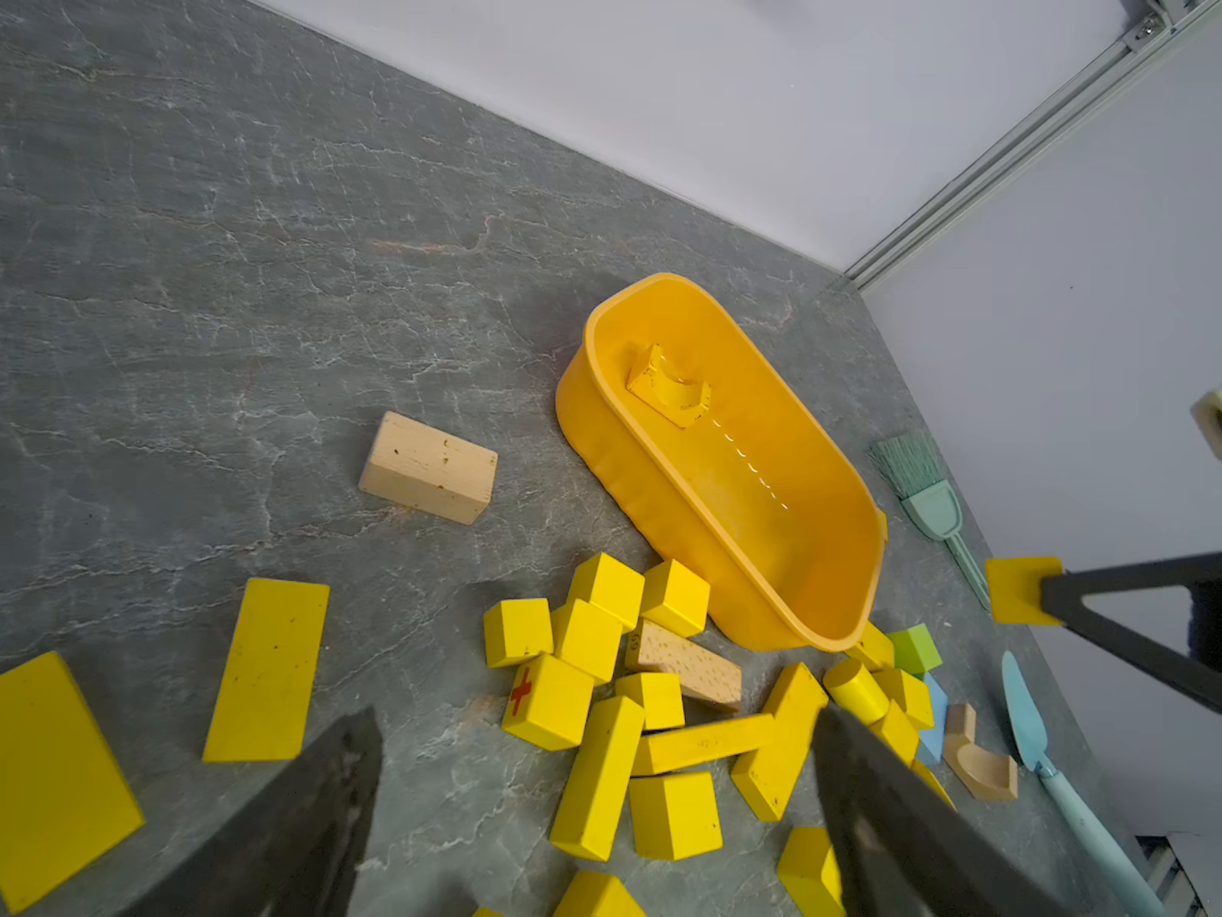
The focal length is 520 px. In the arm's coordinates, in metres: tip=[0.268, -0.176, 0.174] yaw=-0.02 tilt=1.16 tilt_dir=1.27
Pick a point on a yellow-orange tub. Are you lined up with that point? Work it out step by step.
Yellow-orange tub: pixel (628, 475)
Spot straight below the gripper: (374, 793)
Offset right in the picture ≈ 0.104 m
Offset up in the picture ≈ 0.151 m
Picture right, in the arm's axes = (cos(yaw), sin(yaw)) = (cos(-0.02), sin(-0.02)) = (1.000, -0.020)
Picture up, in the arm's axes = (-sin(yaw), cos(yaw)) = (0.020, 1.000)
Move = offset right × picture right + offset up × picture up = 0.104 × (1.000, -0.020) + 0.151 × (0.020, 1.000) = (0.107, 0.149) m
New position = tip + move = (0.268, -0.176) + (0.107, 0.149) = (0.375, -0.027) m
Distance to move = √(0.107² + 0.149²) = 0.183 m
Lined up (within 0.02 m)? 0.183 ≥ 0.02, so no
